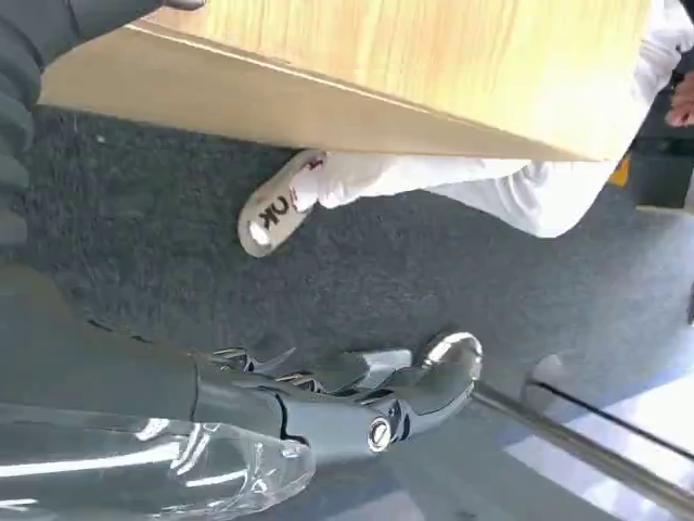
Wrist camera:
Please report the distance between the lens and the spot at x=400, y=218. Use metres. Digits only.
=> 1.30
Which is the more distant of the spot at x=468, y=54 and the spot at x=373, y=310?
=> spot at x=373, y=310
How far back from the lens is the spot at x=176, y=176 (metres)? Digits only.
=> 0.91
What's the camera's distance to the spot at x=135, y=129 (metres)? Digits only.
=> 0.85
Estimate the true distance between the spot at x=176, y=176 and the spot at x=400, y=218. Use metres. Digits only.
=> 0.62
What distance separates the spot at x=309, y=348 from the camera (metres)? Digits only.
=> 1.23
Straight-line distance, the spot at x=373, y=310 to the spot at x=135, y=129 (metres)? Digits only.
=> 0.77
How far back from the lens is the spot at x=423, y=264 (metres)? Digits only.
=> 1.41
